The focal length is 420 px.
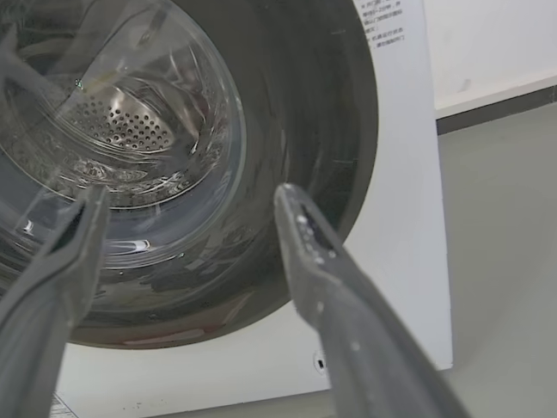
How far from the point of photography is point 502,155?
3.258ft

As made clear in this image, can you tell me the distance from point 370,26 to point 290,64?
0.078 meters

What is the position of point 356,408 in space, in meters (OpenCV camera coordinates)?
(0.012, 0.031, 0.073)

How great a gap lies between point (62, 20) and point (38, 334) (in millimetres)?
345

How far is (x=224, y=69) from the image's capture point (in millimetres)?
332

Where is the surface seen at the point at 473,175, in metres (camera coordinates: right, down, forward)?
(0.392, -0.072, 0.967)

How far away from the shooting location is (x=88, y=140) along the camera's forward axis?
41.4cm

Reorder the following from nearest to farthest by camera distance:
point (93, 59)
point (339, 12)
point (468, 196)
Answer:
point (339, 12)
point (93, 59)
point (468, 196)

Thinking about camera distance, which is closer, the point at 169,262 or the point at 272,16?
the point at 272,16

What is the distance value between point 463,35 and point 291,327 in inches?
30.20

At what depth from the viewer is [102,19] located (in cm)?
32.9

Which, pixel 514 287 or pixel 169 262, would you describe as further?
pixel 514 287

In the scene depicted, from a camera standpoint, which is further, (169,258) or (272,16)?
(169,258)

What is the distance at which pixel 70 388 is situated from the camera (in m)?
0.578

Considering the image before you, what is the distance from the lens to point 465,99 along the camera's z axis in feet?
3.487

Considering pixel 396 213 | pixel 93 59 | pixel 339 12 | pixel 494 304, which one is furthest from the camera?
pixel 494 304

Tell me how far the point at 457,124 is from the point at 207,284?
34.45 inches

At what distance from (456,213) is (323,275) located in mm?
856

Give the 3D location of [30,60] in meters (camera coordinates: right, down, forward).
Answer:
(-0.229, -0.138, 0.345)

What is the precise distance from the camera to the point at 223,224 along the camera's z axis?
416 millimetres

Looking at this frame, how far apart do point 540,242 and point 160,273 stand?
650 mm

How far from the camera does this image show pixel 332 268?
86mm

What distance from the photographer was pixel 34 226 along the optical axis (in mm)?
422
